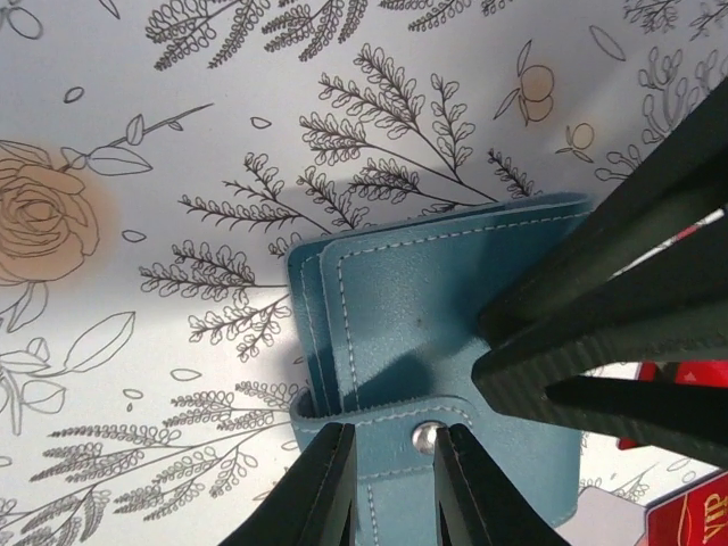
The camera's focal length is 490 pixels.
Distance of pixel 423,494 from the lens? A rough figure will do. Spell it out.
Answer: Thirteen centimetres.
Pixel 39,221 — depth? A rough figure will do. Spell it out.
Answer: Eleven centimetres.
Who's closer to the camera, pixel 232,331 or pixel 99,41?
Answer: Pixel 99,41.
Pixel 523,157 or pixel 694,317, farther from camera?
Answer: Pixel 523,157.
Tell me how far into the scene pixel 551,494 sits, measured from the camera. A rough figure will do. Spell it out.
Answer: Fifteen centimetres.
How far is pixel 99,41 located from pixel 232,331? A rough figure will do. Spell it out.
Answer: Seven centimetres.
